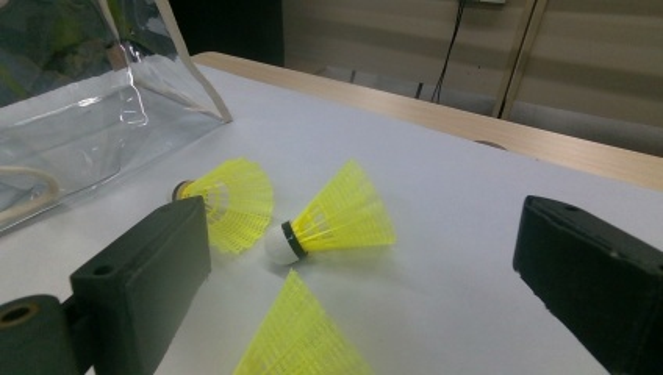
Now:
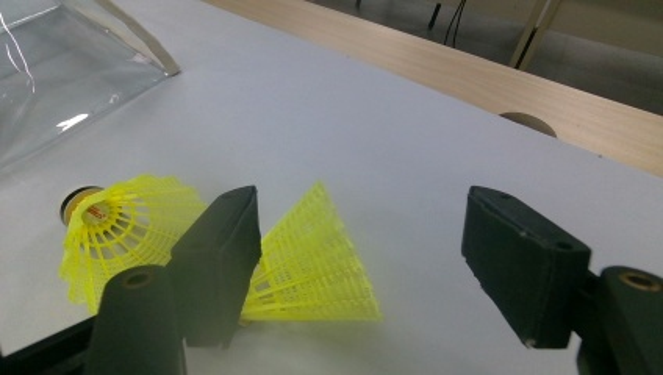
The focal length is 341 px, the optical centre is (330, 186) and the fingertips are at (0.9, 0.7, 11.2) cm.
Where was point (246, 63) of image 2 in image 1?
[280, 113]
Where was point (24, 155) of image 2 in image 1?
[131, 172]
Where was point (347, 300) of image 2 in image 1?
[375, 233]
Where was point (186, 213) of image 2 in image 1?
[258, 192]
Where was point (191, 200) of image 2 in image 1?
[263, 181]
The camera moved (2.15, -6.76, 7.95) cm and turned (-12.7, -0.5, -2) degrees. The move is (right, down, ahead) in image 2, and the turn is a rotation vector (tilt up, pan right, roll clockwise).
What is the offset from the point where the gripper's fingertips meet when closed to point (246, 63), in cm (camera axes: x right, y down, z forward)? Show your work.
In image 1: (280, 113)
Lens distortion: small
Without the rotation = (280, 113) rotated by (12.7, 0.5, 2) degrees = (283, 27)
Parallax in x = 283 - 246 = 37 px
Pixels from centre = 283 - 330 = -47 px
Depth = (focal length × move right - pixels from centre × move ahead) / parallax = (341 × 2.15 - (-47) × 7.95) / 37 = (733.15 - (-373.65)) / 37 = 1106.8 / 37 = 29.9 cm
Right of the camera = (x - centre x) × depth / focal length = (246 - 330) × 29.9 / 341 = -7.4 cm
Down from the camera = (y - centre y) × depth / focal length = (63 - 186) × 29.9 / 341 = -10.8 cm
From the fingertips = (right, down, depth) - fingertips = (-7.4, -10.8, 29.9) - (0.9, 0.7, 11.2) = (-8.3, -11.5, 18.7) cm
If I closed now, would that point be between the fingertips? no
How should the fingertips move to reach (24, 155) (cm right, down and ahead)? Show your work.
In image 1: (131, 172)
Lens distortion: small
Without the rotation = (131, 172) rotated by (12.7, 0.5, 2) degrees = (130, 87)
Parallax in x = 130 - 24 = 106 px
Pixels from centre = 130 - 330 = -200 px
Depth = (focal length × move right - pixels from centre × move ahead) / parallax = (341 × 2.15 - (-200) × 7.95) / 106 = (733.15 - (-1590)) / 106 = 2323.15 / 106 = 21.9 cm
Right of the camera ≈ -19.9 cm
Down from the camera ≈ -2.0 cm
From the fingertips = (right, down, depth) - fingertips = (-19.9, -2.0, 21.9) - (0.9, 0.7, 11.2) = (-20.8, -2.7, 10.7) cm
If I closed now, would that point be between the fingertips? no
